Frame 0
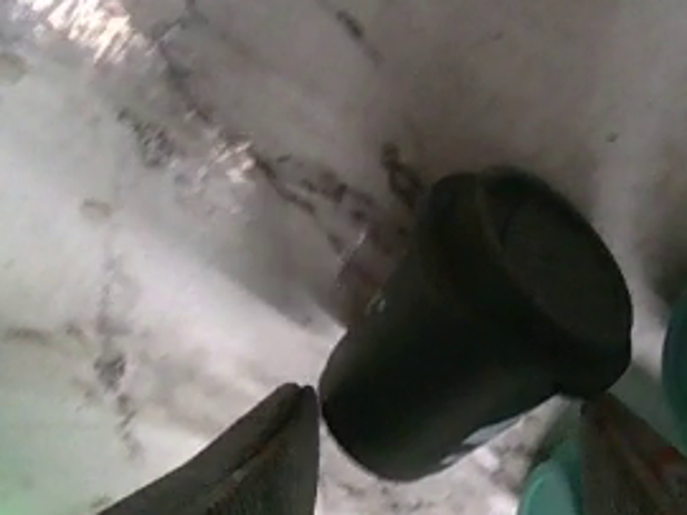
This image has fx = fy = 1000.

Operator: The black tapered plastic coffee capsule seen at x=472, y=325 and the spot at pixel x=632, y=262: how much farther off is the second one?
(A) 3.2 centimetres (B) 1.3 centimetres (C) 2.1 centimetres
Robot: A
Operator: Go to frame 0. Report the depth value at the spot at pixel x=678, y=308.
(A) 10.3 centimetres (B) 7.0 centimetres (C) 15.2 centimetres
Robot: C
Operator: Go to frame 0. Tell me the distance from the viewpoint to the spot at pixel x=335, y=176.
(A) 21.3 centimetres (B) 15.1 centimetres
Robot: B
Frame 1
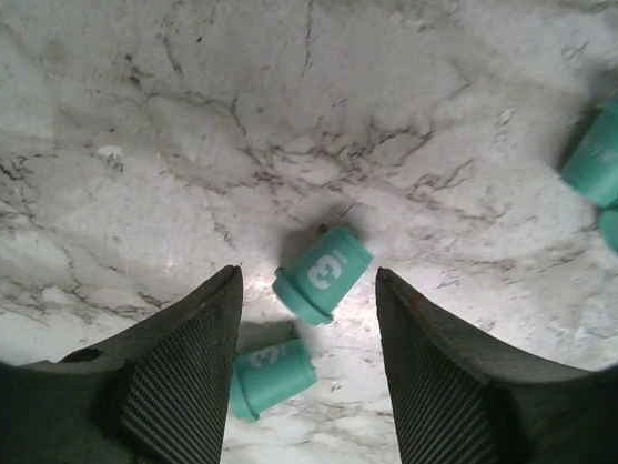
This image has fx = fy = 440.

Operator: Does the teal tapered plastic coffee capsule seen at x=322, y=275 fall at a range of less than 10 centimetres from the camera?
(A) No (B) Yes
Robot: A
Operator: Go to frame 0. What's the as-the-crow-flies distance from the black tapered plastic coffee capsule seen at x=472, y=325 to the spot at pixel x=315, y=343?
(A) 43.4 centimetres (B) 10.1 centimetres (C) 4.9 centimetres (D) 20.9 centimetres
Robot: C
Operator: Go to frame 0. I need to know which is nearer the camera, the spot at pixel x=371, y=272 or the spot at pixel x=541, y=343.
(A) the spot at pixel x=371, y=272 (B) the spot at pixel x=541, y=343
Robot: B
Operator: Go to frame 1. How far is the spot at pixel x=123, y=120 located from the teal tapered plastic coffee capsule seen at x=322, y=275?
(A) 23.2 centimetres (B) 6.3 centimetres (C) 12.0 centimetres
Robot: C
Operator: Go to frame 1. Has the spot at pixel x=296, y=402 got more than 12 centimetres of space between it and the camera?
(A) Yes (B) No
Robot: A
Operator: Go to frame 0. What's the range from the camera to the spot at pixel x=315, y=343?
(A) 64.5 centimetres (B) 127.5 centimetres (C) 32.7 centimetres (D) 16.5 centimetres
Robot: D
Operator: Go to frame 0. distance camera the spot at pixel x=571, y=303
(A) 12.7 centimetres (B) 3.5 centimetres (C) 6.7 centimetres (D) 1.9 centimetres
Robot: A
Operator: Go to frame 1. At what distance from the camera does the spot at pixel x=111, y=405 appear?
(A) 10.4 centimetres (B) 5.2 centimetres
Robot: B
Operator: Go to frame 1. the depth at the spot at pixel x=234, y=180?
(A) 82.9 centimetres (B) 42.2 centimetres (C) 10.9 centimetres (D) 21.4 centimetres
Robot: D
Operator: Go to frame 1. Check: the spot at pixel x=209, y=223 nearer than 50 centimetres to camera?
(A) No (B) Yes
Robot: B
